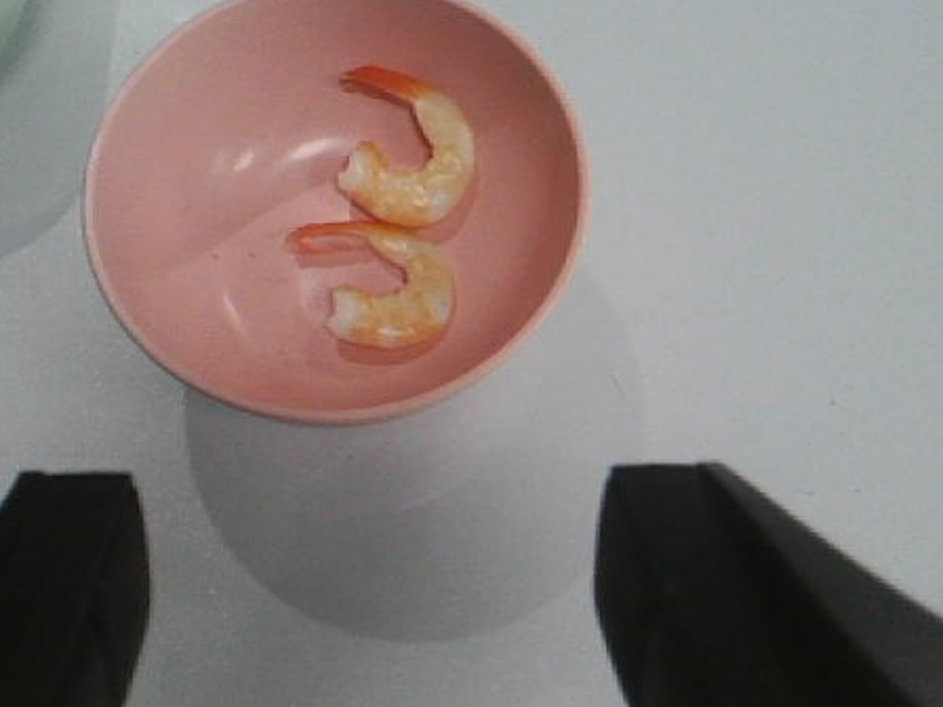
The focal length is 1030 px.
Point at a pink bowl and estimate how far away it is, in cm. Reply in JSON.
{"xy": [175, 270], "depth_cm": 30.5}
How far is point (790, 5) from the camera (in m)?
0.363
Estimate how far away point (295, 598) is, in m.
0.290
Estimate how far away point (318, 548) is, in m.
0.295
